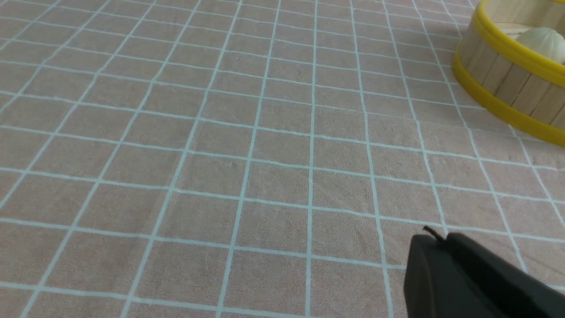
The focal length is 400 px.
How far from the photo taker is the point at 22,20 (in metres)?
0.413

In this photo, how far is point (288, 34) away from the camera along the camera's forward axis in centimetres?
47.2

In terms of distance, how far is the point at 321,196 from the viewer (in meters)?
0.293

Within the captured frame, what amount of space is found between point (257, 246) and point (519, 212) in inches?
8.18

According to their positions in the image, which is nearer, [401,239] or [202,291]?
[202,291]

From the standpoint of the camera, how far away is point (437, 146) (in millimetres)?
356

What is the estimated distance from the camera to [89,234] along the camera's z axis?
0.799 feet

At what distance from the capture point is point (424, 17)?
22.15 inches

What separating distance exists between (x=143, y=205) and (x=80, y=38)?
0.233 metres

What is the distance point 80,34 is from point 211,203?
259mm

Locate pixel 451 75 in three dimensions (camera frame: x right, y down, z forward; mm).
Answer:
(185, -99, 448)

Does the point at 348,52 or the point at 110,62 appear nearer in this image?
the point at 110,62

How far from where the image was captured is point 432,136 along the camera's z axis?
365 mm

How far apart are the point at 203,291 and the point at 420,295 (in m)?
0.155

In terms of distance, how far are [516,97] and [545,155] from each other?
59 millimetres

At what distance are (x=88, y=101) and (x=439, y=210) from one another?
29.4 cm

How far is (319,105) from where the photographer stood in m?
0.374

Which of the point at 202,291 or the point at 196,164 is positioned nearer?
the point at 202,291

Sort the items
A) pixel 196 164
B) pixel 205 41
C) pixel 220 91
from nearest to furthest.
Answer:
pixel 196 164
pixel 220 91
pixel 205 41

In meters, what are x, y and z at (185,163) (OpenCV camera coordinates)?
(-0.075, -0.001, 0.297)

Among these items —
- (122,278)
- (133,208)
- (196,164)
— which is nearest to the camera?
(122,278)

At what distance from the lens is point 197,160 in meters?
0.301

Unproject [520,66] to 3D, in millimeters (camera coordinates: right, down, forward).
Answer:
(215, -89, 367)
